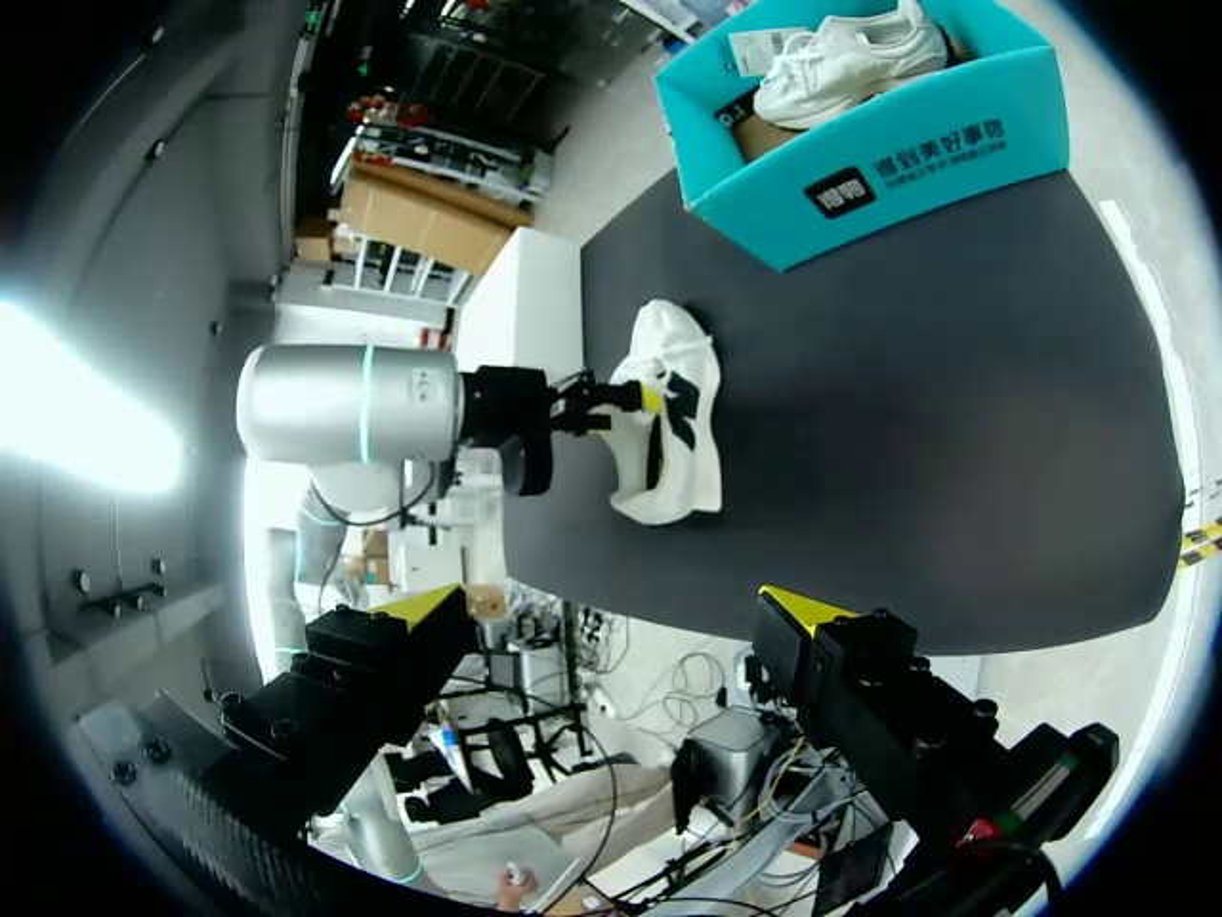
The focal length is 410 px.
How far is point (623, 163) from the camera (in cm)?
204.9
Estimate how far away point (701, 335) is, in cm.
47.9
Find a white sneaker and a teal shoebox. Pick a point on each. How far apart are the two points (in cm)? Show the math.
White sneaker: pixel (673, 362), depth ≈ 46.1 cm
Teal shoebox: pixel (863, 153), depth ≈ 21.0 cm
Offset across the image ≈ 18.6 cm
Depth offset = 46.1 − 21.0 = 25.1 cm
Distance = √(offset across the image² + depth offset²) = √(18.6² + 25.1²) = 31.2 cm
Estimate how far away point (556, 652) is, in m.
1.963
